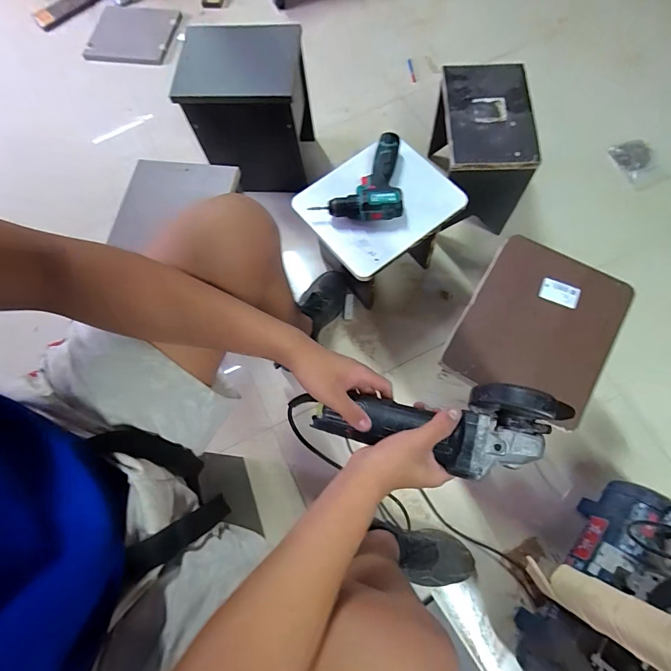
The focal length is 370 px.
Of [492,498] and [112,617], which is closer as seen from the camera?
[112,617]

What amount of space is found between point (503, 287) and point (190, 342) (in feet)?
1.678

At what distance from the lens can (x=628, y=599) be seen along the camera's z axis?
0.474 metres

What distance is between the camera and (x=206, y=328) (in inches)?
16.29

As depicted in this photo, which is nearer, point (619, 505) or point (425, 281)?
point (619, 505)

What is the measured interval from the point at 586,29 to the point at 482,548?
1800 mm

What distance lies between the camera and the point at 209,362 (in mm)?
556

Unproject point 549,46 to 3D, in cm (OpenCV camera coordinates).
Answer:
(76.6, -102.9, 137.2)

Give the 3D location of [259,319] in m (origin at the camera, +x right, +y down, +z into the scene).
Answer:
(-0.084, -0.017, 0.421)

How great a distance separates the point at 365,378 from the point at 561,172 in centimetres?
108.9

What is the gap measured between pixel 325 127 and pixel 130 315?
1192 millimetres

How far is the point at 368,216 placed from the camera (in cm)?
79.9

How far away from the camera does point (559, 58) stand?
4.380 ft

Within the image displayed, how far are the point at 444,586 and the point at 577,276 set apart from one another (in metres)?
0.685

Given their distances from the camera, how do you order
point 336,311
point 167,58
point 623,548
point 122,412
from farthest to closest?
point 167,58
point 336,311
point 623,548
point 122,412

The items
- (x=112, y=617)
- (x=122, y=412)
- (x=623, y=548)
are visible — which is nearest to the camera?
(x=112, y=617)

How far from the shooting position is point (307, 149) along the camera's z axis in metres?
1.268

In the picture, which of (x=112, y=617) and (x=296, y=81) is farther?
(x=296, y=81)

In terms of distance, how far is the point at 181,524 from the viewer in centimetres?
42.3

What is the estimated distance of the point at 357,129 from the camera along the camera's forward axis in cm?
134.0

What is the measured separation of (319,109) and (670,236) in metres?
1.134

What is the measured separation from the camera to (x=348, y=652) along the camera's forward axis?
1.005ft

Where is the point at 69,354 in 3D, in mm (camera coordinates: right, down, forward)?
(-317, 24, 458)
